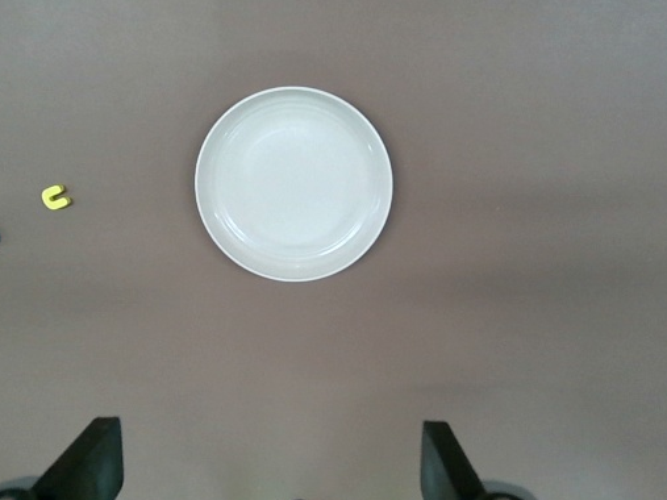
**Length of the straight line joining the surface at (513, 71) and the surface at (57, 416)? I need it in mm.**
656 millimetres

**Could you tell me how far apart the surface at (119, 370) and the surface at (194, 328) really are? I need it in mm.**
111 millimetres

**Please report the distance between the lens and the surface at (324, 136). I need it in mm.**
514 millimetres

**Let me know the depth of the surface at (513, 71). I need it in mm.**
502 millimetres

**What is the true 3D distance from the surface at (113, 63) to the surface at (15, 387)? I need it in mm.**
410 millimetres

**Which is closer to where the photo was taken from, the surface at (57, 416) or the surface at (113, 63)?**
the surface at (113, 63)

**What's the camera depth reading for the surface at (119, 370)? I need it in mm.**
598 millimetres

